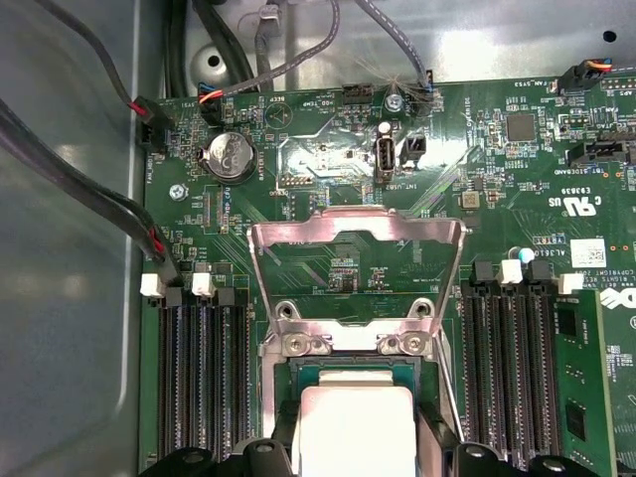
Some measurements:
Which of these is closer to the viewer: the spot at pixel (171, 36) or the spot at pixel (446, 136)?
spot at pixel (446, 136)
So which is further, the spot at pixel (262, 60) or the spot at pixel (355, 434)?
spot at pixel (262, 60)
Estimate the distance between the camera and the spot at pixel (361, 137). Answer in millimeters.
169
